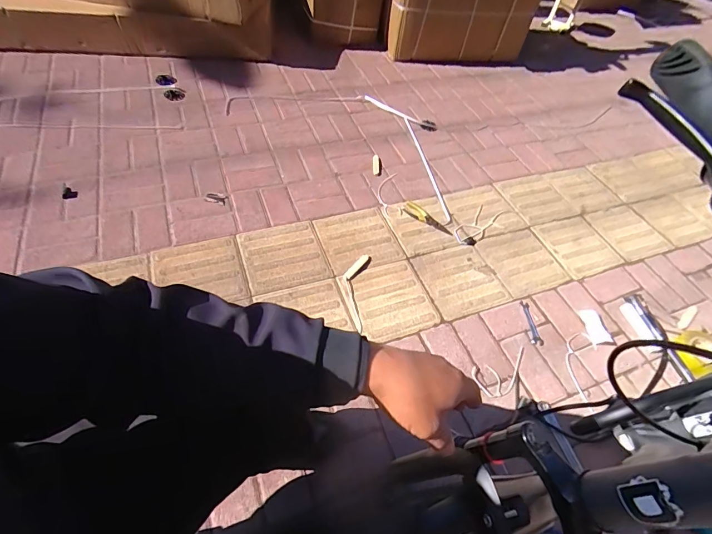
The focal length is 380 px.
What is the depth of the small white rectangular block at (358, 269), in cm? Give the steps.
Opposite edges: (344, 279), (369, 255)
Actual size across the line of sight: about 10.5 cm
Apparent size = sqrt((369 - 344)^2 + (279 - 255)^2) = 35 px
Depth = focal length * actual size / apparent size = 380 * 10.5 / 35 = 114.0 cm
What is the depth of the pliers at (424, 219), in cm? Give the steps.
Opposite edges: (404, 204), (453, 234)
Actual size across the line of sight: about 20.3 cm
Apparent size = sqrt((453 - 404)^2 + (234 - 204)^2) = 57 px
Depth = focal length * actual size / apparent size = 380 * 20.3 / 57 = 135.3 cm
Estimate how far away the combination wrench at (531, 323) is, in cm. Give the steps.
Opposite edges: (520, 301), (539, 346)
Actual size across the line of sight: about 14.3 cm
Apparent size = sqrt((539 - 520)^2 + (346 - 301)^2) = 49 px
Depth = focal length * actual size / apparent size = 380 * 14.3 / 49 = 110.9 cm
